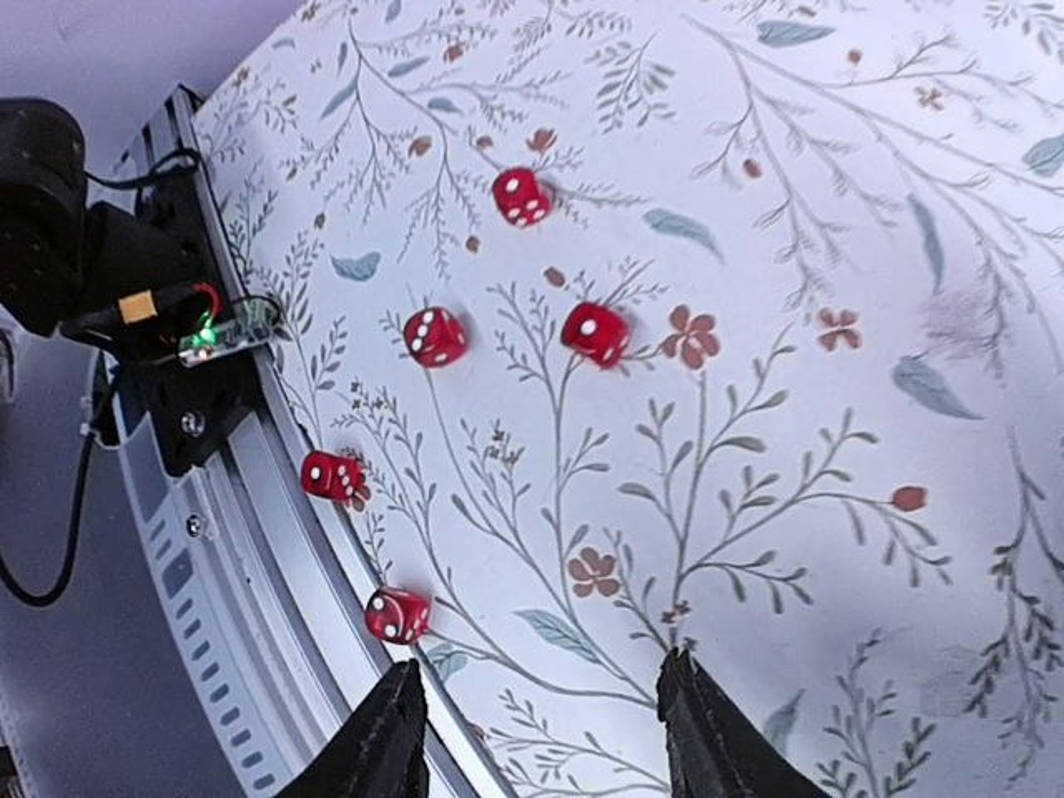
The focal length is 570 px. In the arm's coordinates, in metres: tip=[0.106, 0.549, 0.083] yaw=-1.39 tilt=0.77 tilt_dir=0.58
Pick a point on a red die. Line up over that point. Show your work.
Red die: at (396, 614)
Spot straight below the gripper: (625, 627)
Error right in the image ≈ -0.069 m
Error up in the image ≈ 0.004 m
Image right, in the arm's axes = (cos(yaw), sin(yaw)) = (cos(-1.39), sin(-1.39)) = (0.180, -0.984)
Image up, in the arm's axes = (-sin(yaw), cos(yaw)) = (0.984, 0.180)
Move = error right × image right + error up × image up = -0.069 × (0.180, -0.984) + 0.004 × (0.984, 0.180) = (-0.008, 0.069) m
New position = tip + move = (0.106, 0.549) + (-0.008, 0.069) = (0.098, 0.618) m
Distance to move = √((-0.008)² + 0.069²) = 0.069 m
Lined up before the move (within 0.02 m)? 0.069 ≥ 0.02, so no
